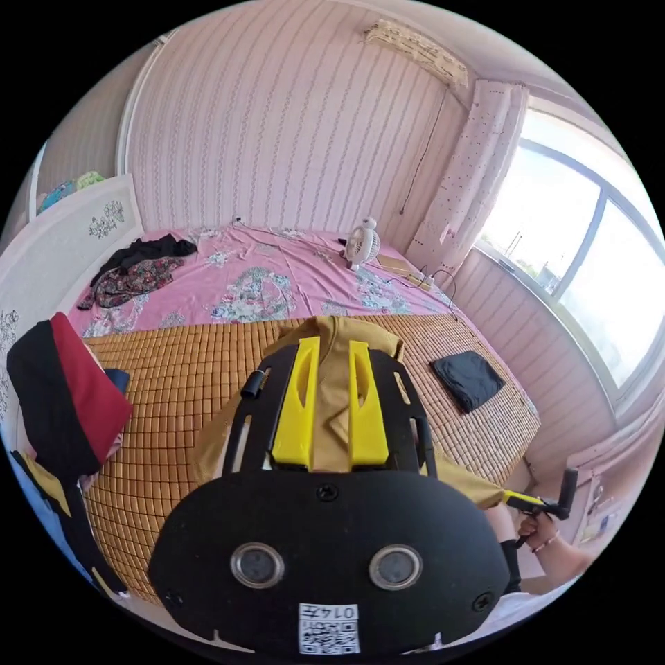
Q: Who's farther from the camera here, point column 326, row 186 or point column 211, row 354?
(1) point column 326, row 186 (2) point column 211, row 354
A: 1
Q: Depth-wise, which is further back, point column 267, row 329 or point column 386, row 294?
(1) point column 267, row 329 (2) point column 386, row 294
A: 2
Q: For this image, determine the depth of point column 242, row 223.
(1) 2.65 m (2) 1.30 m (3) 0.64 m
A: 2
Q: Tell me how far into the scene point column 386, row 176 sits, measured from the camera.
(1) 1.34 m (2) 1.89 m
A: 1
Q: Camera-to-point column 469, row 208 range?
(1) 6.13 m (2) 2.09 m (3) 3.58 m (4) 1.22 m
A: 4
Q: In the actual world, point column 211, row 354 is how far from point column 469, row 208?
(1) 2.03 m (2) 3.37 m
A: 1
